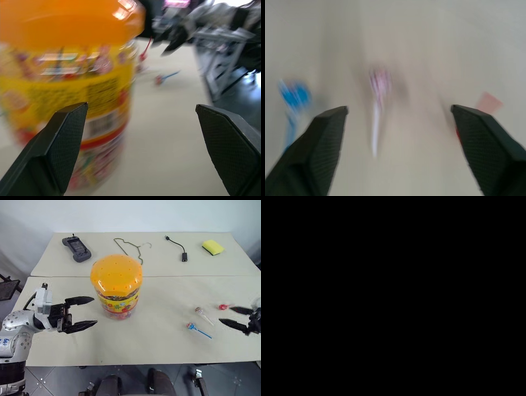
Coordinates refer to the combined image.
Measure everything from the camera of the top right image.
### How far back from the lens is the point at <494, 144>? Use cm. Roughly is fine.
6 centimetres.

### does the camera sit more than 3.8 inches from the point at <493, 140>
No.

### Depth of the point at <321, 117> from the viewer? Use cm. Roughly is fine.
7 centimetres.

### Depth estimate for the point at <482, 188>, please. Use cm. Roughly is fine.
7 centimetres.

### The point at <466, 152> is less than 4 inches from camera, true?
Yes.

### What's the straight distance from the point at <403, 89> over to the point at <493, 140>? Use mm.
124 millimetres.

